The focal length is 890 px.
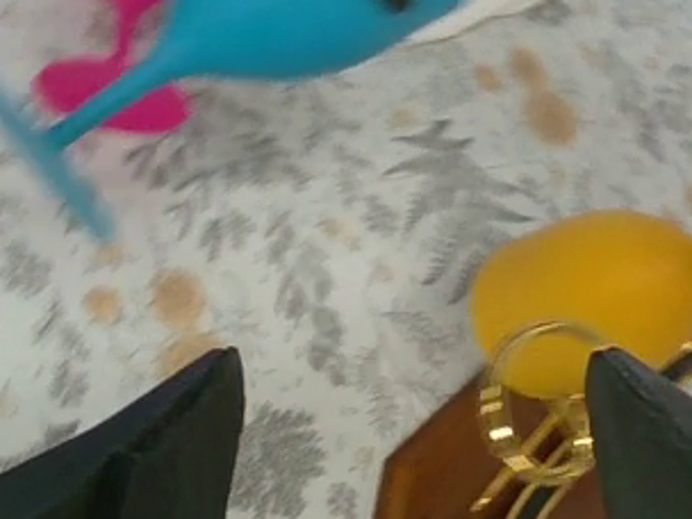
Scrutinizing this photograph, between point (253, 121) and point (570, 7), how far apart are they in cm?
28.8

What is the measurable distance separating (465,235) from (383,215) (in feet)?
0.189

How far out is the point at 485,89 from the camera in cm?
60.4

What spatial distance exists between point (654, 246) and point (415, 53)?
0.289 meters

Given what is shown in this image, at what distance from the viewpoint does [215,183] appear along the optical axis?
502 millimetres

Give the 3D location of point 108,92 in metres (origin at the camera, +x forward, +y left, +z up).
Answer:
(0.294, 0.076, 0.054)

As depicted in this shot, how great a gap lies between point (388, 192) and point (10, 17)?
23.0 cm

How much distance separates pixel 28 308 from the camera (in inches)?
17.40

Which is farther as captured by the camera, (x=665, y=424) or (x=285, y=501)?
(x=285, y=501)

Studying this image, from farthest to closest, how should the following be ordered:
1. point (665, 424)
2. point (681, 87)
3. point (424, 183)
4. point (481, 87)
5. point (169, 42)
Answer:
point (681, 87), point (481, 87), point (424, 183), point (169, 42), point (665, 424)

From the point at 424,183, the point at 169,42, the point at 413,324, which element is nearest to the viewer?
the point at 169,42

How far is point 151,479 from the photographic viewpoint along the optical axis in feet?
0.320

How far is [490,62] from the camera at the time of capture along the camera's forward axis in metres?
0.615

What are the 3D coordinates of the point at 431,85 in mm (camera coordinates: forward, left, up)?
(587, -57, 115)

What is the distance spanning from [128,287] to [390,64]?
0.228 m

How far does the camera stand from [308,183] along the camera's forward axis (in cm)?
52.6

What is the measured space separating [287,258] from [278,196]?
0.037 m

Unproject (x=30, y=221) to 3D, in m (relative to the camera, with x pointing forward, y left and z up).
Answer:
(0.456, 0.156, 0.019)

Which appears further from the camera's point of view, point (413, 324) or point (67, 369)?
point (413, 324)

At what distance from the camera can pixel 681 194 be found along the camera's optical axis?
25.66 inches

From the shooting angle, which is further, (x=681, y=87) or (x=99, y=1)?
(x=681, y=87)

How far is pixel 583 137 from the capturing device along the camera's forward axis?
62.8 centimetres

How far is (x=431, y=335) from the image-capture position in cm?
52.6
